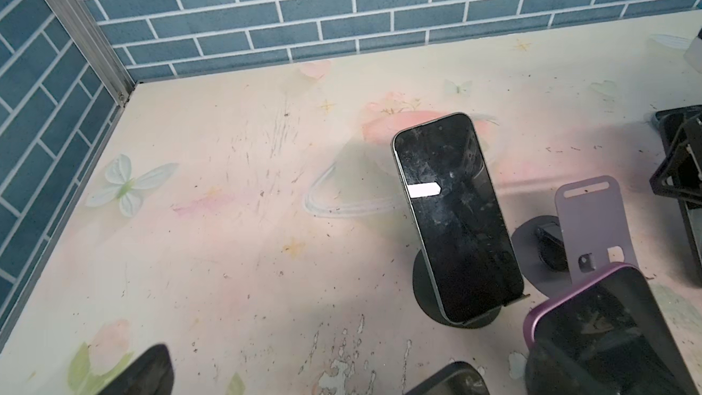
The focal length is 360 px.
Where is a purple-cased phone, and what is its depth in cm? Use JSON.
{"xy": [612, 268], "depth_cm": 18.8}
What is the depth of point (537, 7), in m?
0.618
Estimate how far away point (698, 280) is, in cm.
32.1
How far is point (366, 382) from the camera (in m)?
0.305
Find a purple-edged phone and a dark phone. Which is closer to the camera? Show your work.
Purple-edged phone: at (602, 330), depth ≈ 18.2 cm
Dark phone: at (439, 157), depth ≈ 29.0 cm
Comparison: 18.2 < 29.0
Answer: purple-edged phone
